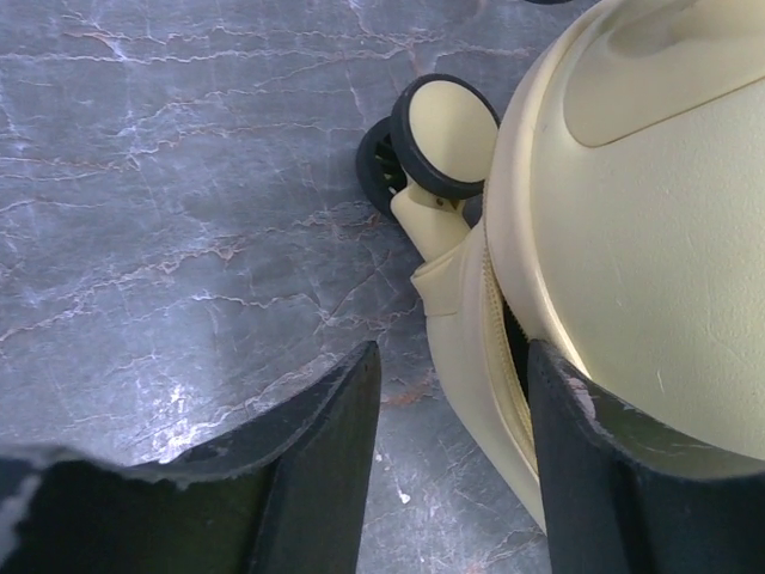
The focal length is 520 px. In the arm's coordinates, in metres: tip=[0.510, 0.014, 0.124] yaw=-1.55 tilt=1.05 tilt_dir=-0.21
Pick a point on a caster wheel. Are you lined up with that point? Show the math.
Caster wheel: at (379, 170)
Going straight down, the gripper lands at: (370, 353)
Offset right in the image ≈ -0.002 m
Offset up in the image ≈ 0.083 m
Image right, in the arm's axes = (cos(yaw), sin(yaw)) = (cos(-1.55), sin(-1.55)) = (0.021, -1.000)
Image up, in the arm's axes = (-sin(yaw), cos(yaw)) = (1.000, 0.021)
Move = offset right × image right + offset up × image up = -0.002 × (0.021, -1.000) + 0.083 × (1.000, 0.021) = (0.083, 0.004) m
Goal = tip + move = (0.510, 0.014) + (0.083, 0.004) = (0.593, 0.018) m
Distance to move = √(0.083² + 0.004²) = 0.083 m
Lined up (within 0.02 m)? 0.083 ≥ 0.02, so no
